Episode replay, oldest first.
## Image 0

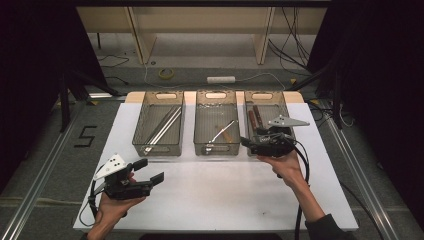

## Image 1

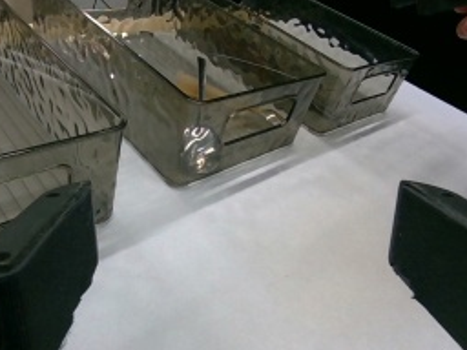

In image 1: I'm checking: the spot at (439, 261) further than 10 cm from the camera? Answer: no
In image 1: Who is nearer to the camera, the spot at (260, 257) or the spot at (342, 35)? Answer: the spot at (260, 257)
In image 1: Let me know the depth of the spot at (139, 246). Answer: 24.8 cm
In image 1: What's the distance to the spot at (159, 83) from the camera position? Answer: 26.6 cm
